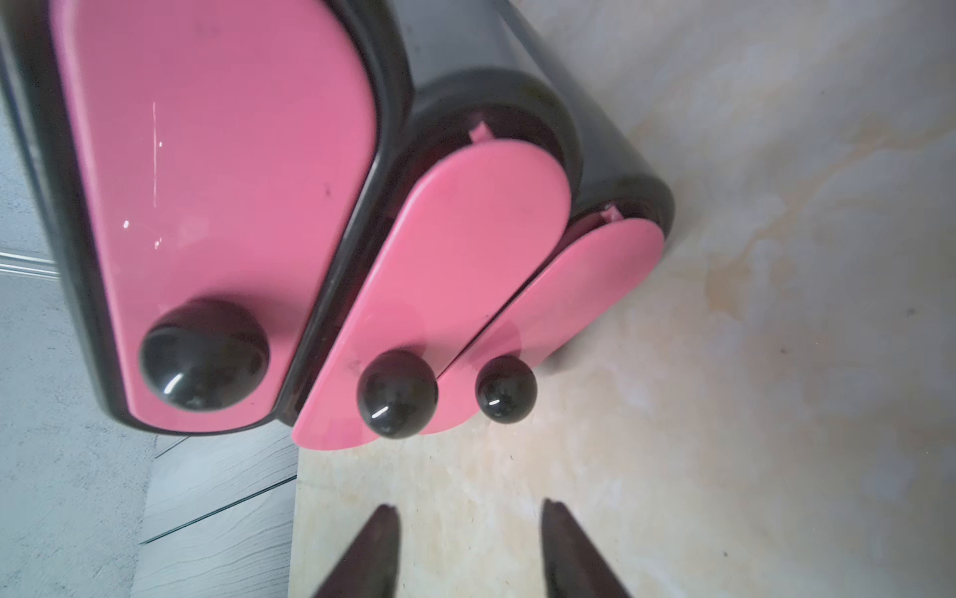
[INFO] end effector lateral offset to the bottom knob seen at (396, 382): 2.6 cm left
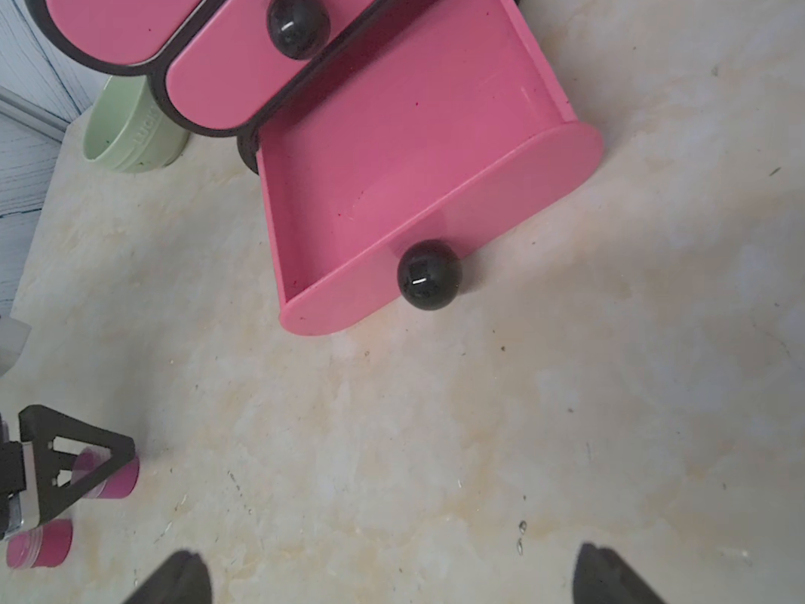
[INFO] end effector lateral offset to the bottom drawer seen at (430, 140): 1.7 cm right
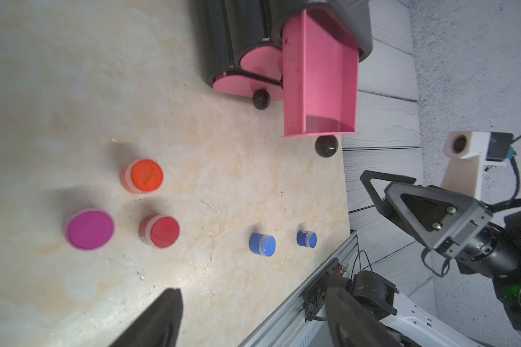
[INFO] end effector lateral offset to the blue paint can seen at (261, 242): 2.5 cm right
